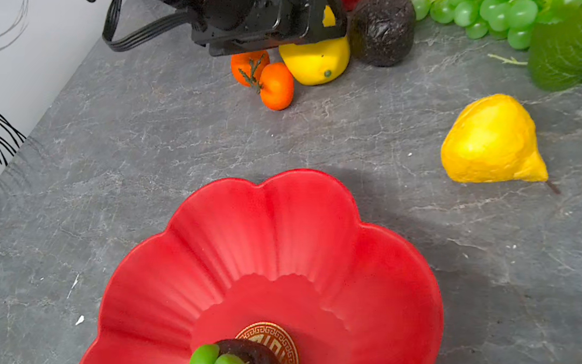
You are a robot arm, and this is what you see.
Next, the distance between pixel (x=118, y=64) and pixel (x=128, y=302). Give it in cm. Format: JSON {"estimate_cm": 44.6}
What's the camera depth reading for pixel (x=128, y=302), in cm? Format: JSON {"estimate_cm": 28.1}
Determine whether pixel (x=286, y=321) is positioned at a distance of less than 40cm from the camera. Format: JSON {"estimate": true}
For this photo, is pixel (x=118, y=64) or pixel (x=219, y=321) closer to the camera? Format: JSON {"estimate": "pixel (x=219, y=321)"}
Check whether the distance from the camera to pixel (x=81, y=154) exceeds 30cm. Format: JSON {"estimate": true}
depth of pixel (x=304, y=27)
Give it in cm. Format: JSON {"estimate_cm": 26.9}
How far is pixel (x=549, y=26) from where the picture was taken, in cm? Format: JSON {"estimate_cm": 24.6}
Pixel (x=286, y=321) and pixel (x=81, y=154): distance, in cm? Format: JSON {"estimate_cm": 40.1}
